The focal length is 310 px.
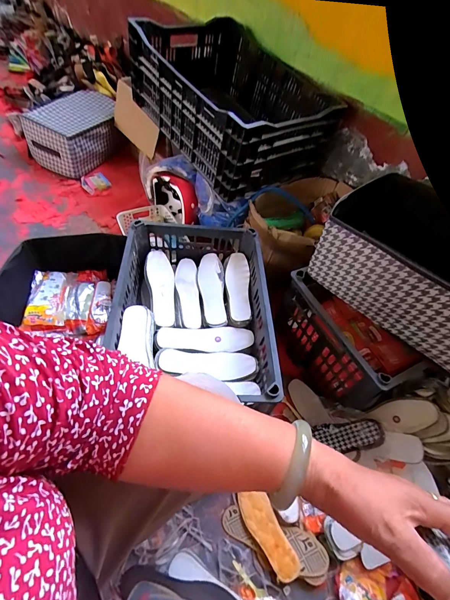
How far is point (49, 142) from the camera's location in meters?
1.315

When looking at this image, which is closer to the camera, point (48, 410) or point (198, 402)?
point (48, 410)

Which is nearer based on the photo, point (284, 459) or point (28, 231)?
point (284, 459)

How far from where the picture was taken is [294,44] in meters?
0.991

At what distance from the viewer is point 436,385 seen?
27.63 inches

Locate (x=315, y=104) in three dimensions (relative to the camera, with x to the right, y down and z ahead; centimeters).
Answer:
(28.8, -62.3, 97.4)

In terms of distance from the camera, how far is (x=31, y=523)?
203 millimetres

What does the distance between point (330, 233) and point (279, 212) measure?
431mm

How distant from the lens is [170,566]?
611 mm

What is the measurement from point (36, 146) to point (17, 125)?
0.399 metres

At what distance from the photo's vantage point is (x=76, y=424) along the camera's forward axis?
236 millimetres

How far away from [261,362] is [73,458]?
479 mm

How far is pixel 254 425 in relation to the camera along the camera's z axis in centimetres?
27.1

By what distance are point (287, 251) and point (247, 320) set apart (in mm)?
272

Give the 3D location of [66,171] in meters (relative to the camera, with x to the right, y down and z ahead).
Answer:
(-0.729, -0.592, 1.408)

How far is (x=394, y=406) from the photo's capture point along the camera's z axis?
0.700m

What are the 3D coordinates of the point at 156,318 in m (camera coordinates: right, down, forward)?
(-0.171, 0.045, 0.762)

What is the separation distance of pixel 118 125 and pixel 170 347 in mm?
1069

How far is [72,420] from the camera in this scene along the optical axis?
232 mm

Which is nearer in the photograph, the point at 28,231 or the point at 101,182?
the point at 28,231

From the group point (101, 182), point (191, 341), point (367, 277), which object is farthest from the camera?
point (101, 182)

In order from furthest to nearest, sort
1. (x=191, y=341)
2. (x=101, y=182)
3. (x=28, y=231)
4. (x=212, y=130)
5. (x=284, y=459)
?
(x=101, y=182), (x=28, y=231), (x=212, y=130), (x=191, y=341), (x=284, y=459)

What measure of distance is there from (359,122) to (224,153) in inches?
18.29
